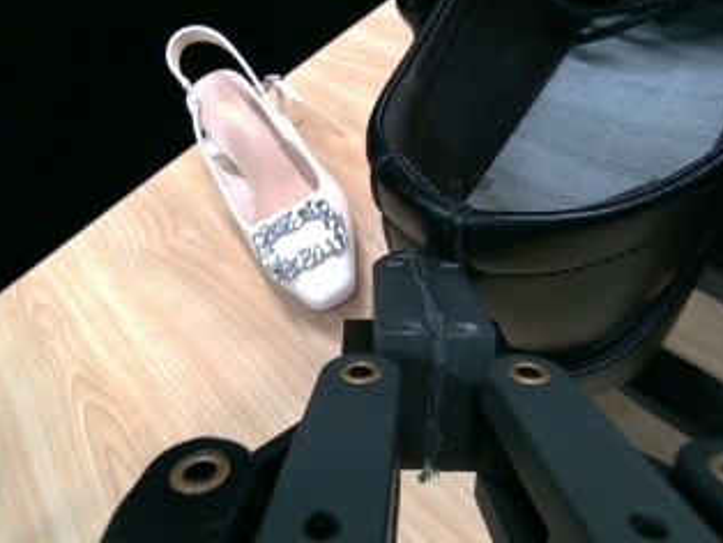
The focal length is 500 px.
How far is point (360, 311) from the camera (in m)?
0.320
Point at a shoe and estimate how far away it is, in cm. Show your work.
Position in the image: (282, 192)
Edge pixels: (220, 188), (302, 142)
Apparent size = √((302 − 220)² + (188 − 142)²) = 94 px
Actual size ≈ 6.7 cm
Distance from the camera = focal length × actual size / apparent size = 500 × 6.7 / 94 = 35.6 cm
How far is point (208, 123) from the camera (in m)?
0.378
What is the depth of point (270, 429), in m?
0.291
